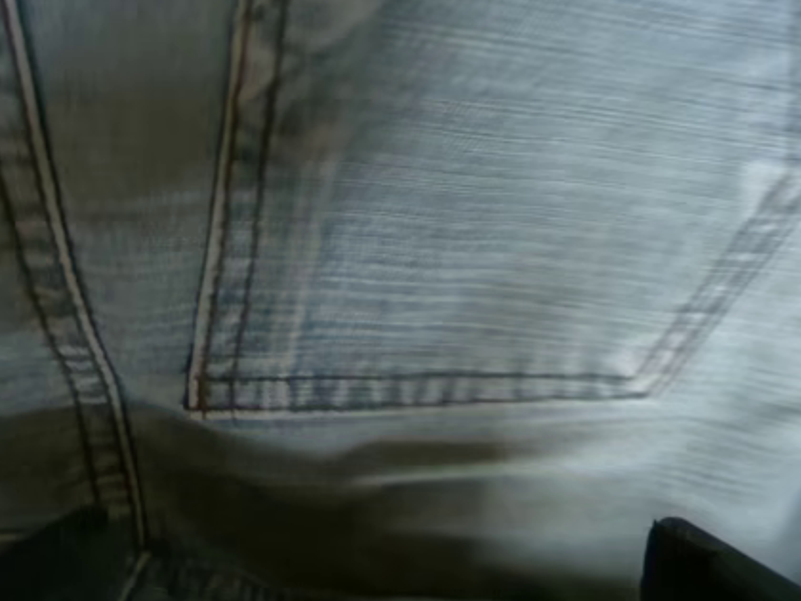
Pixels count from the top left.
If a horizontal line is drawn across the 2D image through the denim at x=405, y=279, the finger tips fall below it.
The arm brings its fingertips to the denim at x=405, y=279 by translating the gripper 0.5 cm right, 2.1 cm up and 5.5 cm forward.
